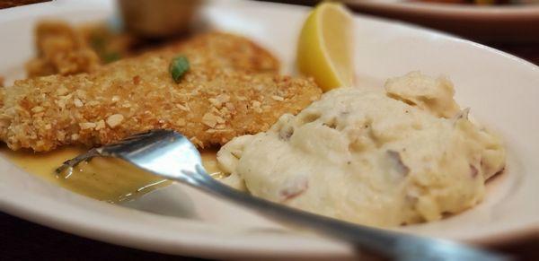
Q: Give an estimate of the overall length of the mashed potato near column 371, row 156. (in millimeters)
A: About 110 mm
